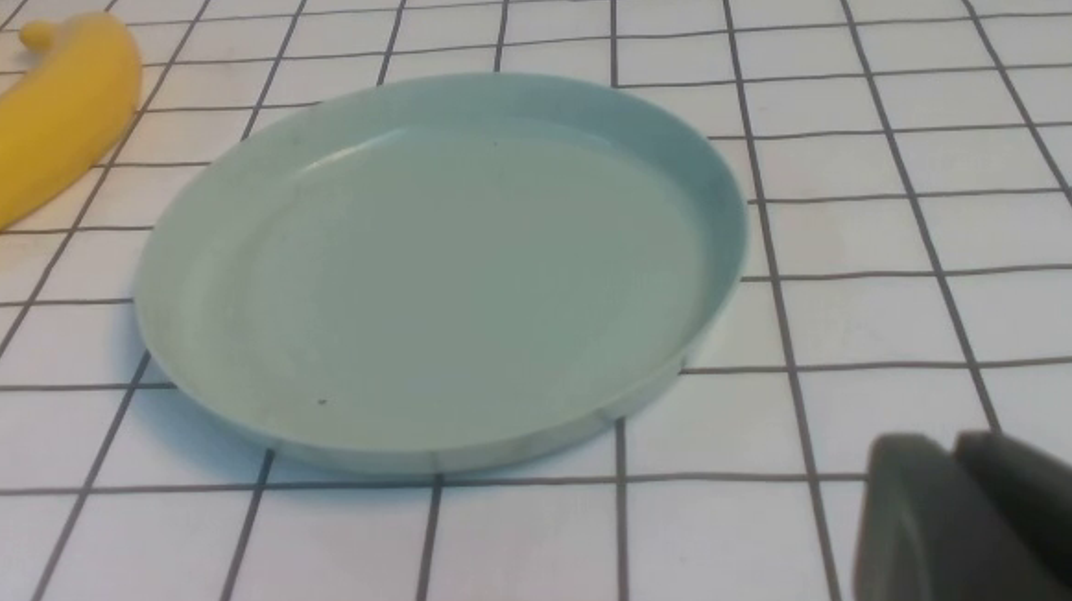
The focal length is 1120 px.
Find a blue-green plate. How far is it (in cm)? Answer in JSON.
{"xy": [440, 262], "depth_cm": 36.6}
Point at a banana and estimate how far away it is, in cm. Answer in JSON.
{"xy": [32, 131], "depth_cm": 40.4}
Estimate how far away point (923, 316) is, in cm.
33.6
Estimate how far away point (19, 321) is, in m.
0.369
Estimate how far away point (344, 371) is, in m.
0.333
